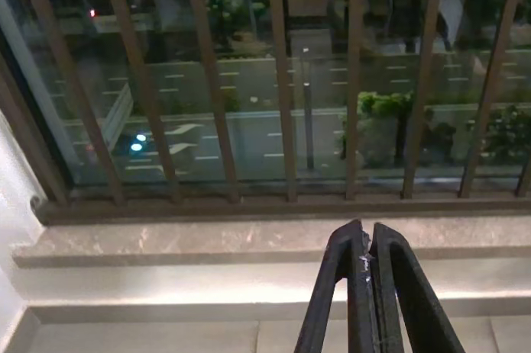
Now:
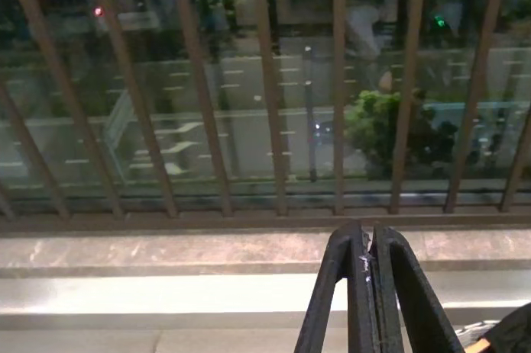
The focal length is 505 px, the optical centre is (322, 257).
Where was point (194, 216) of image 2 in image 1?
[314, 200]
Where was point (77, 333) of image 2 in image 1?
[173, 325]
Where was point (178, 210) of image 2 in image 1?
[297, 194]
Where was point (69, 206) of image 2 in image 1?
[180, 190]
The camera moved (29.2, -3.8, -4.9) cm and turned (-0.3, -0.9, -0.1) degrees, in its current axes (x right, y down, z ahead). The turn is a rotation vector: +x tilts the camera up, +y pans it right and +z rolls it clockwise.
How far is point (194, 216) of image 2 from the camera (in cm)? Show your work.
In image 1: (314, 200)
Lens distortion: small
Corrected for the turn = (314, 200) rotated by (0.3, 0.9, 0.1) degrees = (322, 197)
Disparity in x = 322 - 194 = 128 px
Pixels from centre = 322 - 322 = 0 px
Depth = (focal length · move right - pixels from centre · move ahead) / disparity = (505 · 29.2 - 0 · (-4.9)) / 128 = (14746 - 0) / 128 = 14746 / 128 = 115.2 cm
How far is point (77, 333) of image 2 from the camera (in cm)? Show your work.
In image 1: (173, 325)
Lens distortion: small
Corrected for the turn = (173, 325) rotated by (0.3, 0.9, 0.1) degrees = (182, 322)
Disparity in x = 182 - 77 = 105 px
Pixels from centre = 182 - 322 = -140 px
Depth = (focal length · move right - pixels from centre · move ahead) / disparity = (505 · 29.2 - (-140) · (-4.9)) / 105 = (14746 - 686) / 105 = 14060 / 105 = 133.9 cm
